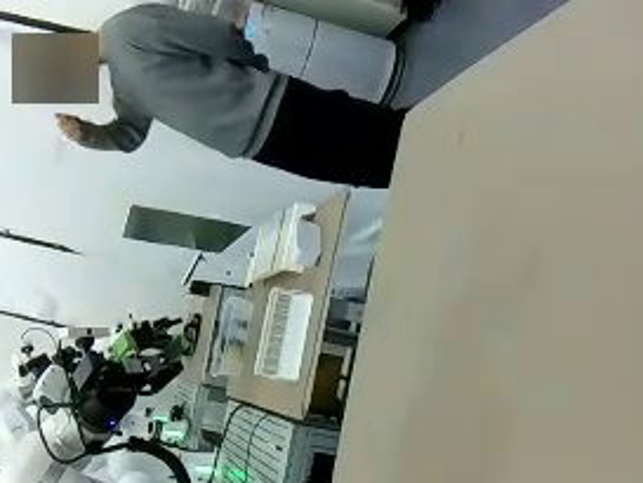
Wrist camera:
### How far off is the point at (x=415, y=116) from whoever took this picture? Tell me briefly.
It's 126.8 cm away.

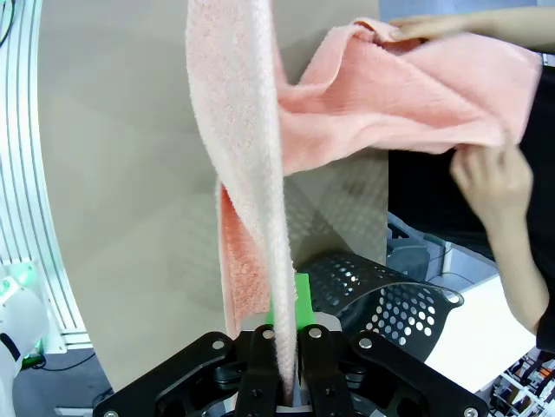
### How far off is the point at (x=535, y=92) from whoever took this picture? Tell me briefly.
It's 28.7 cm away.

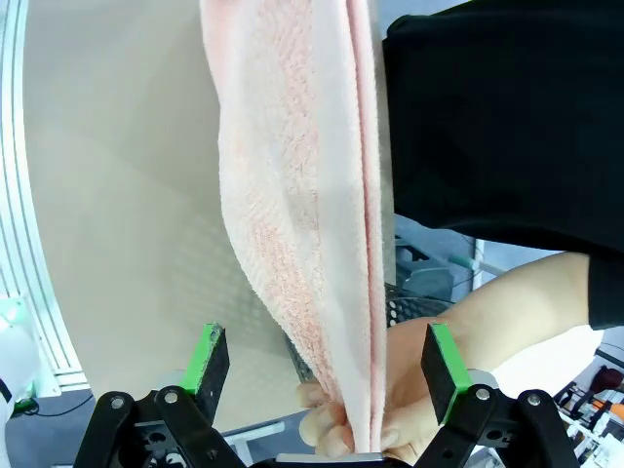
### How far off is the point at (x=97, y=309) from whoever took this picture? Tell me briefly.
It's 47.8 cm away.

